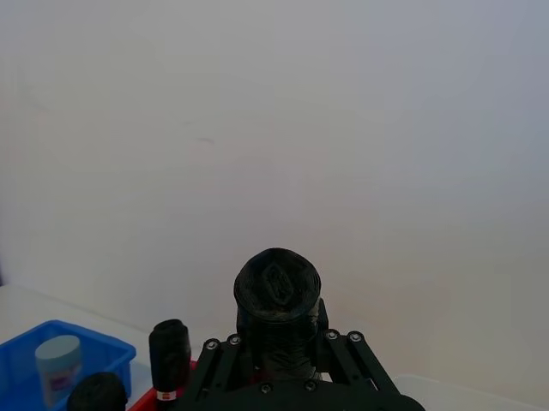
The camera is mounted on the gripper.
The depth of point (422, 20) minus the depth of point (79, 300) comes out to -34.0 cm.
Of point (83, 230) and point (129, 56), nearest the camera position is point (129, 56).
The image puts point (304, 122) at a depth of 40.8 cm.
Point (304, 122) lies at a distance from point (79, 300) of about 58.5 cm.
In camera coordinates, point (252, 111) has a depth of 43.4 cm.
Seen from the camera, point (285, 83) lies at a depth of 40.8 cm.
